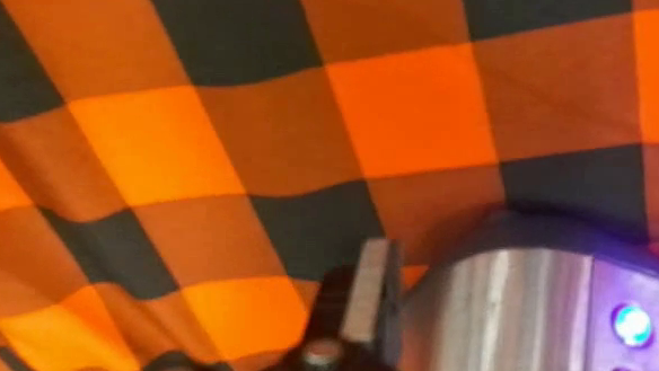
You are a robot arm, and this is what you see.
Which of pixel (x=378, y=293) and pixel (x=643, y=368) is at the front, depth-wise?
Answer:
pixel (x=378, y=293)
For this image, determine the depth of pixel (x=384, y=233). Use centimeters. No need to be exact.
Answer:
26 cm
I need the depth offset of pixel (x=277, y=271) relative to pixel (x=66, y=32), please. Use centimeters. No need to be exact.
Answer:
5 cm
